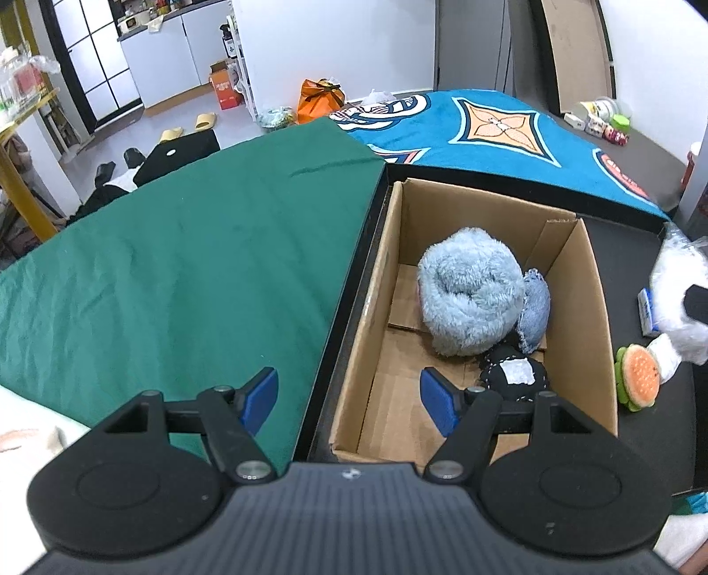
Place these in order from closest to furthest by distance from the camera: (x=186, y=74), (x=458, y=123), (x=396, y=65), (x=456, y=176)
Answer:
(x=456, y=176) < (x=458, y=123) < (x=396, y=65) < (x=186, y=74)

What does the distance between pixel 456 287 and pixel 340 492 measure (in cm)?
18.1

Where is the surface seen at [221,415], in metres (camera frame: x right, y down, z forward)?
(-0.035, 0.033, 0.080)

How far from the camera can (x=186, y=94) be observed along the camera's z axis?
1.929m

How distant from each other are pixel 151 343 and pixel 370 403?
23.4 centimetres

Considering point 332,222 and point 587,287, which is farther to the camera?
point 332,222

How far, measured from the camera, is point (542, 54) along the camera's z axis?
0.513 meters

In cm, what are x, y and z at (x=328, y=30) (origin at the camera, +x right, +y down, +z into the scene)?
(-9.2, -116.2, 110.4)

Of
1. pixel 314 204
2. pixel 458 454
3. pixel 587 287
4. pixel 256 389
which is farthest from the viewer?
pixel 314 204

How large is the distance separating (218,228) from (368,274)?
0.684ft

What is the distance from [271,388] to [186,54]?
8.498ft

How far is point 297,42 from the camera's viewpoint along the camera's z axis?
112.7 centimetres

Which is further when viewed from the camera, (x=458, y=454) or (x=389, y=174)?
(x=389, y=174)

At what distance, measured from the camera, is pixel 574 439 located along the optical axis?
0.195 feet

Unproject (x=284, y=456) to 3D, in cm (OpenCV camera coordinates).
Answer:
(-5.0, 12.4, 22.7)

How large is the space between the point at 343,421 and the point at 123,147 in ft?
8.072

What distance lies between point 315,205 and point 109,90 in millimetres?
3051

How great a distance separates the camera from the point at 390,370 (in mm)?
245

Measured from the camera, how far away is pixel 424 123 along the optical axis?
483 mm

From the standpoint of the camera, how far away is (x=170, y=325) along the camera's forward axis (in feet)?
1.010

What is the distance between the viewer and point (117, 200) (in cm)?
46.0

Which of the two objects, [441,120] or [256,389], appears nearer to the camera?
[256,389]

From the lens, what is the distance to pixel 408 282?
28.7 cm
